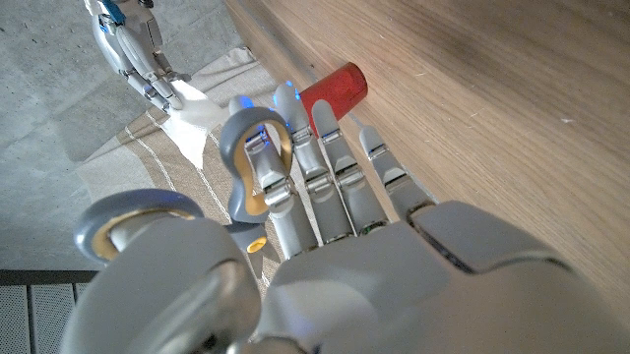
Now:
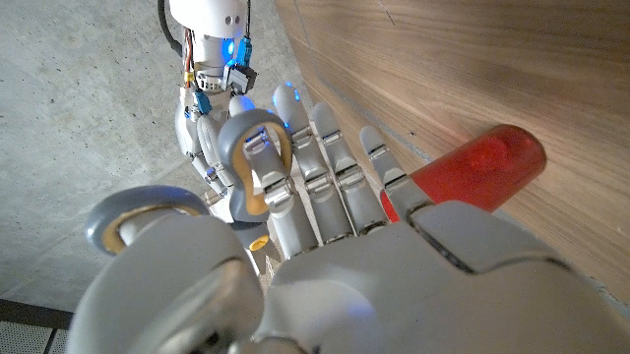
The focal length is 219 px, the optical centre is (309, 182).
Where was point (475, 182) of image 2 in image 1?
[329, 99]
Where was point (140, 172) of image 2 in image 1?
[31, 105]
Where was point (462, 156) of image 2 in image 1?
[324, 83]
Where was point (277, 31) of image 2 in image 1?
out of view
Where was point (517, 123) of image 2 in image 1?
[355, 62]
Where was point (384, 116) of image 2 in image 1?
[293, 49]
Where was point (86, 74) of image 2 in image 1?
out of view
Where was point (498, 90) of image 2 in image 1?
[345, 39]
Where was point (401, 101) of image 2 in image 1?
[301, 38]
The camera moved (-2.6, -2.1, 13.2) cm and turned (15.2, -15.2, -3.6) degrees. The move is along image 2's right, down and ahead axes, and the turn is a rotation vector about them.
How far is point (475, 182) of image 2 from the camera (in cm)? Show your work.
Same point in image 1: (329, 99)
Lens distortion: small, but non-square pixels can throw off triangulation
Depth ≈ 19.3 cm
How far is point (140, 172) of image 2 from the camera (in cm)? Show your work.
Same point in image 1: (31, 105)
Lens distortion: small, but non-square pixels can throw off triangulation
Depth ≈ 85.9 cm
